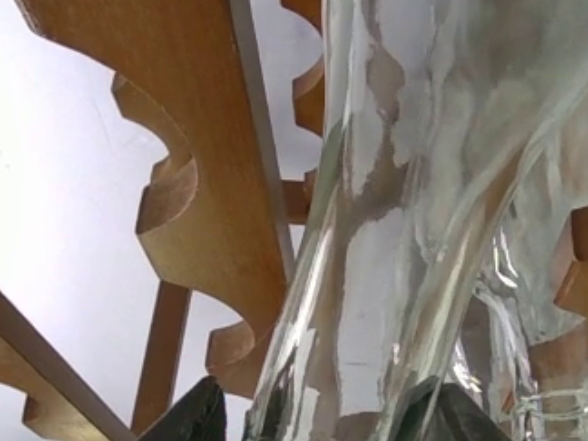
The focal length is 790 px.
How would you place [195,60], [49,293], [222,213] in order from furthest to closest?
[49,293]
[222,213]
[195,60]

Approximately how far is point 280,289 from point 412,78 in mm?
104

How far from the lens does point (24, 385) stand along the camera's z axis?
33.4 cm

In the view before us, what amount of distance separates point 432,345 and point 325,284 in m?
0.020

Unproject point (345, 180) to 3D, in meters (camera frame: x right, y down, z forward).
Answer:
(0.008, -0.006, 0.127)

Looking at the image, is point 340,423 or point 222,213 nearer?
point 340,423

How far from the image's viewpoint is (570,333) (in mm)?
230

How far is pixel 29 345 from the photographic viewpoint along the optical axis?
311 mm

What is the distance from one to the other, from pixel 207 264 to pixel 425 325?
9.4 cm

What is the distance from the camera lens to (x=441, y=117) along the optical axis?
0.417ft

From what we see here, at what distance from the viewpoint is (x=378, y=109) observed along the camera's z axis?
0.417 ft

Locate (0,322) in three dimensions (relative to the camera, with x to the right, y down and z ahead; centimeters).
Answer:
(-10.7, 3.8, 29.0)

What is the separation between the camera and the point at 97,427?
385 millimetres

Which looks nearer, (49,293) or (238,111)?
(238,111)

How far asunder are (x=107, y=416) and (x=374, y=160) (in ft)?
1.032

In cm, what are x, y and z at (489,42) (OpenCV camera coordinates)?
(3.1, -2.8, 12.6)

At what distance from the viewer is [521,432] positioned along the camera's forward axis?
0.233 m

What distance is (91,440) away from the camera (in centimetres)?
40.8

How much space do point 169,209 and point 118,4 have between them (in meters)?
0.068

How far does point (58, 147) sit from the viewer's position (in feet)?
2.117

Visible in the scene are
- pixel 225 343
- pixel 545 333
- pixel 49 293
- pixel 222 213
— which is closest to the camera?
pixel 222 213

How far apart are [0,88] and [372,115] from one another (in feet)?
1.828
